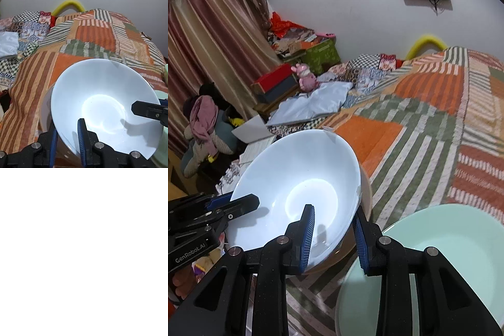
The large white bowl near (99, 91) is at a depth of 18.2 centimetres.
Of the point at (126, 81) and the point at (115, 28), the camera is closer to the point at (126, 81).
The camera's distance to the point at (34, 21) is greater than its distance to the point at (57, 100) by 69.4 centimetres.
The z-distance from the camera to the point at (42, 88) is 21.7 centimetres.
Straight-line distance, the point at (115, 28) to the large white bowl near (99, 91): 55.0 centimetres.
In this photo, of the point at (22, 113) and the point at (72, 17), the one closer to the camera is the point at (22, 113).
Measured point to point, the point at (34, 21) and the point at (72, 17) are 31.6 centimetres apart.
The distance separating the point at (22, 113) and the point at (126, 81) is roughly 18.2 centimetres.
